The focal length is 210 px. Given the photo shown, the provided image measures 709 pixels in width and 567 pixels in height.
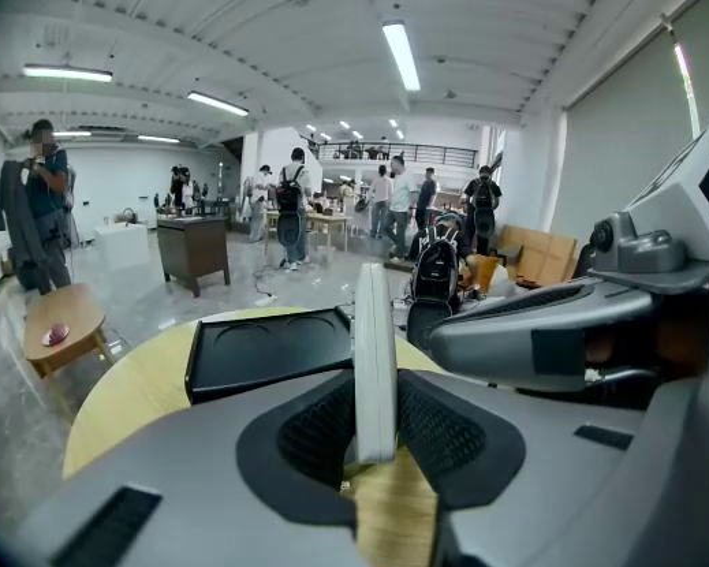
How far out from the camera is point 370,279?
0.13 metres

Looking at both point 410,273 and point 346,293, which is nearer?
point 346,293

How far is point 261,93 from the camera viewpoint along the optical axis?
8.633 ft

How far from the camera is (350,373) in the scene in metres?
0.10

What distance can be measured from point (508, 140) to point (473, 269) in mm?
3689

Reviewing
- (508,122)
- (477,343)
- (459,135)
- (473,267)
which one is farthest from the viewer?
(459,135)

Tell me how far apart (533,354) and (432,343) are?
0.174ft

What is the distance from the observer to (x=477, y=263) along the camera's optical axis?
1.45m

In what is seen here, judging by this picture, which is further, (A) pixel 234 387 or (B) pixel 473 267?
(B) pixel 473 267

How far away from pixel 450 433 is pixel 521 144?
4.39 meters

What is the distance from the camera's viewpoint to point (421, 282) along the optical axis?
5.089 feet

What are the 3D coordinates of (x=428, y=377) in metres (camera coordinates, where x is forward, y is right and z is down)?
(0.095, 0.036, 0.048)

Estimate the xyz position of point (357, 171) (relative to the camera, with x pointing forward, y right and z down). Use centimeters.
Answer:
(437.0, 2.9, -256.0)

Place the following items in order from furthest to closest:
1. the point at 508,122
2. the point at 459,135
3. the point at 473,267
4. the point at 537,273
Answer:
the point at 459,135 → the point at 508,122 → the point at 537,273 → the point at 473,267

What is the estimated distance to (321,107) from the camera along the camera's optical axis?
10.955 feet

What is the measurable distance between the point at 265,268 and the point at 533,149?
437.2cm

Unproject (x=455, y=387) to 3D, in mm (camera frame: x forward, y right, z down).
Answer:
(82, 45, 48)

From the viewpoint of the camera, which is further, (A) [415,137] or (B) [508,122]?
(A) [415,137]

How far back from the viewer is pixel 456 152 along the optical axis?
3.72 metres

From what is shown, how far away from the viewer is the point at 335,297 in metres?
2.32

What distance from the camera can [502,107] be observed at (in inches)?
91.08

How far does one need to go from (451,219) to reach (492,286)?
3.183ft

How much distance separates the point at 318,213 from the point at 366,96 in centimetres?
228.7
